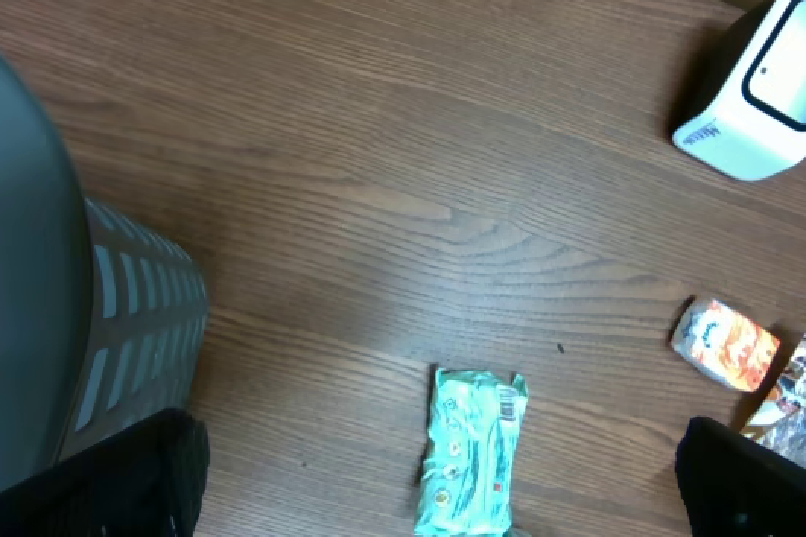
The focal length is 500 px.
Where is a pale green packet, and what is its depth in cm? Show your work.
Pixel: (476, 402)
Edges: (428, 450), (512, 460)
Apparent span = √((512 − 428)² + (460 − 450)²) = 85 px
Physical span ≈ 6.3 cm
Depth = focal length × physical span / apparent span = 500 × 6.3 / 85 = 37.1 cm
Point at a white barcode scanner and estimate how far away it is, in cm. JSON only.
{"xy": [797, 49], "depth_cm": 35.8}
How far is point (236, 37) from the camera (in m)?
0.38
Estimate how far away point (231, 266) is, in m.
0.37
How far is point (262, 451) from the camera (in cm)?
36.9
